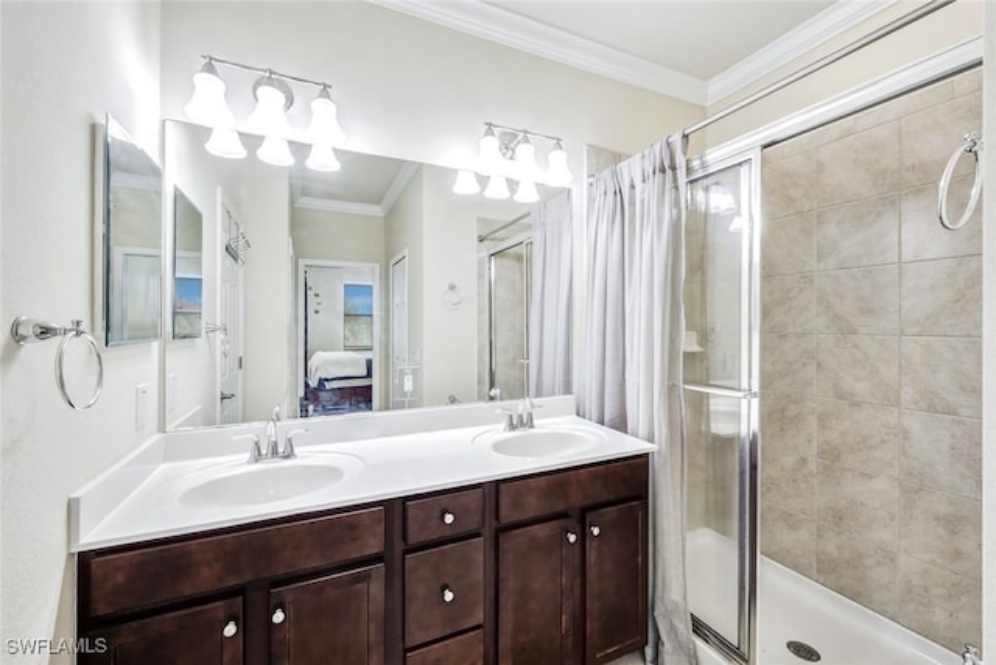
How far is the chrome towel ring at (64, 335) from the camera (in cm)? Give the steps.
Edge pixels: (17, 316), (93, 406)
True size ≈ 20.4 cm
Apparent size = √((93 - 17)² + (406 - 316)²) = 118 px
Focal length ≈ 430 px
Depth = focal length × true size / apparent size = 430 × 20.4 / 118 = 74.3 cm
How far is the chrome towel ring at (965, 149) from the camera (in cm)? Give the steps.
Edge pixels: (965, 134), (958, 230)
True size ≈ 25.7 cm
Apparent size = √((965 - 958)² + (230 - 134)²) = 96 px
Depth = focal length × true size / apparent size = 430 × 25.7 / 96 = 115.1 cm
